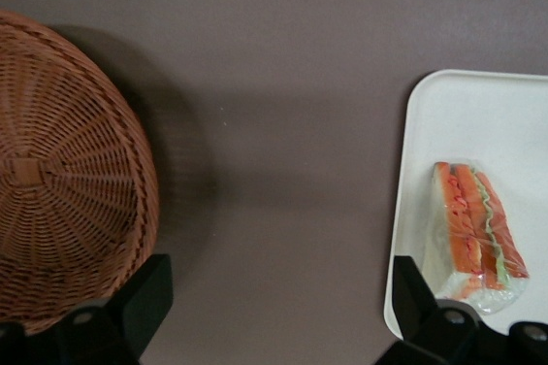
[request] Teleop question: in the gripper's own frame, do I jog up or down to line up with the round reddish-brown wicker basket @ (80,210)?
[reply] down
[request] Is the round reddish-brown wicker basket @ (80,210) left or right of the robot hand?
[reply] left
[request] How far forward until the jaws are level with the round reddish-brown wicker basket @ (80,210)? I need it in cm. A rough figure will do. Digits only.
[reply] 19
